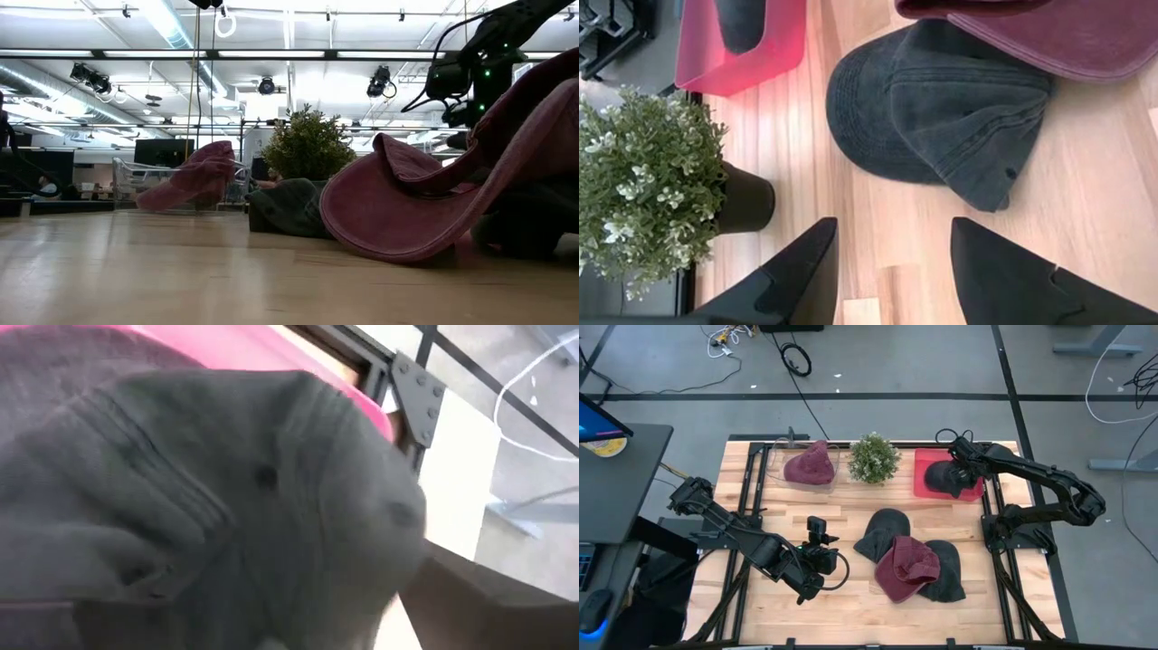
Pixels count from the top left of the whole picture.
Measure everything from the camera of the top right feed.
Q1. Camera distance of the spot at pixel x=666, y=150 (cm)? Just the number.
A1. 33.1

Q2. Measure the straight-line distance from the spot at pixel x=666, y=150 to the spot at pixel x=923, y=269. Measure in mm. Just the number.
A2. 236

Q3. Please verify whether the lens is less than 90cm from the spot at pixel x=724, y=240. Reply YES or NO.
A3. YES

